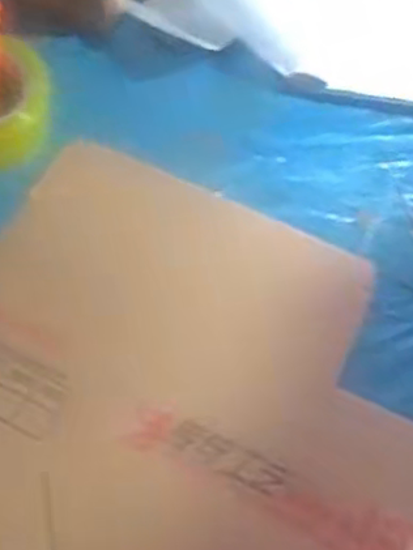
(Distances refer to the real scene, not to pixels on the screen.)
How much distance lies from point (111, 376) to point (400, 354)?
20.6 centimetres

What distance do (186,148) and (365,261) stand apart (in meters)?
0.169

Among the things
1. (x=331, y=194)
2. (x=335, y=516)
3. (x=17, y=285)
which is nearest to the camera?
(x=335, y=516)

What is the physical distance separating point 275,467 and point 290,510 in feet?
0.093

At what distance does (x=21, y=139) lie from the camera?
2.090 ft

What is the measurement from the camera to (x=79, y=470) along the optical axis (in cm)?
53.0

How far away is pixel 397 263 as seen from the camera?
2.052 ft

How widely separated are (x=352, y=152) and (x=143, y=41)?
20.6cm

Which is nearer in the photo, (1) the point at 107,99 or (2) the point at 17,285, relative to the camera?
(2) the point at 17,285

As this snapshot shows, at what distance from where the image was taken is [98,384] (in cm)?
54.9

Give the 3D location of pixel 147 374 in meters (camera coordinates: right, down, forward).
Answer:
(-0.041, 0.068, 0.553)

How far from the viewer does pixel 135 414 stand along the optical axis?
0.543 metres

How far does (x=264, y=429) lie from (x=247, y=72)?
0.312 meters

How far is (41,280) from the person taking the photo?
0.579 m

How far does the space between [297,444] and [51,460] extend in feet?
0.531

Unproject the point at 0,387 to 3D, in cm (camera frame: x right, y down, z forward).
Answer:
(-14.0, 7.6, 54.3)

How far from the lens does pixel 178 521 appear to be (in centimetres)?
52.0

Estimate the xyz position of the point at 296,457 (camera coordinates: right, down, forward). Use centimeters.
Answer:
(5.8, 11.9, 53.8)

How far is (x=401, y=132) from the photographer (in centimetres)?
68.5

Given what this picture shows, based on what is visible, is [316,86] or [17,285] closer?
[17,285]

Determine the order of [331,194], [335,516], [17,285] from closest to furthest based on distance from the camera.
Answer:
[335,516]
[17,285]
[331,194]

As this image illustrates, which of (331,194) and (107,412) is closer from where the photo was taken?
(107,412)

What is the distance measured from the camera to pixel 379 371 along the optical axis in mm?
576
